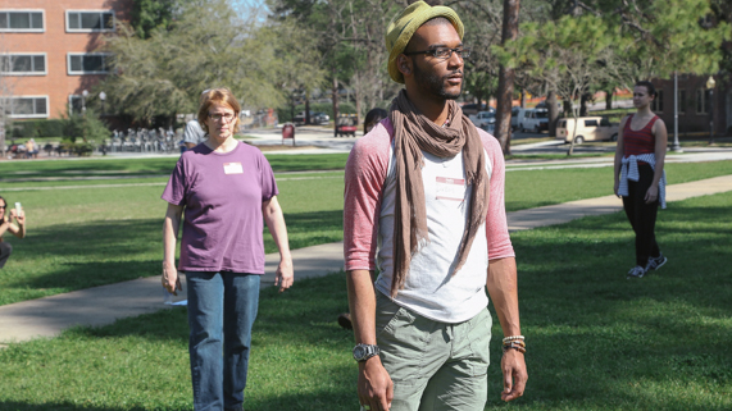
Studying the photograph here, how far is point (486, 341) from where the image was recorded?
2.77 metres

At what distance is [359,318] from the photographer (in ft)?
8.39

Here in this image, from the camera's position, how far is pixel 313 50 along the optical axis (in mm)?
60220

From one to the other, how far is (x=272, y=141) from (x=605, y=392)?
5458cm

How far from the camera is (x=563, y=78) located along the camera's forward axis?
4083 cm

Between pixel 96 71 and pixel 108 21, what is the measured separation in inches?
156

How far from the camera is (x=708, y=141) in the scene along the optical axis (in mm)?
45170

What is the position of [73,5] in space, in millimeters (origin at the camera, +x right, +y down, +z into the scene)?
(-22318, -15269, 63225)

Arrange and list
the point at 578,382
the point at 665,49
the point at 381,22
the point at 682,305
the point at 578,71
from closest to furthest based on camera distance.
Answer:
the point at 578,382, the point at 682,305, the point at 665,49, the point at 578,71, the point at 381,22

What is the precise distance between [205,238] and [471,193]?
2226 mm

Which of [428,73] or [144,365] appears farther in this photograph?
[144,365]

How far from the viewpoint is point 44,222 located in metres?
16.2

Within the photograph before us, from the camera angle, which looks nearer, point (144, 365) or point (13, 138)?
point (144, 365)

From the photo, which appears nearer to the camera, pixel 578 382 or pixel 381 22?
pixel 578 382

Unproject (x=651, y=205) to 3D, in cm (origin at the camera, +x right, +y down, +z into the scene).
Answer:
(278, 0, 807)

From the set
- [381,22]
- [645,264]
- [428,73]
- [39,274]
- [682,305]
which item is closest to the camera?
[428,73]

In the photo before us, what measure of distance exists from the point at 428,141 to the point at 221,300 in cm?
229

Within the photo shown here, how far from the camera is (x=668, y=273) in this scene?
850cm

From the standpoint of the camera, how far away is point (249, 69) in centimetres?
5338

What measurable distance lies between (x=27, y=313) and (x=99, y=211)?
1042 cm

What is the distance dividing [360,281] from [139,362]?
3839 mm

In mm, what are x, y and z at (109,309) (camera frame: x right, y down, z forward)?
(-2433, 985, 7852)

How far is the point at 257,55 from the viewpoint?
53475mm
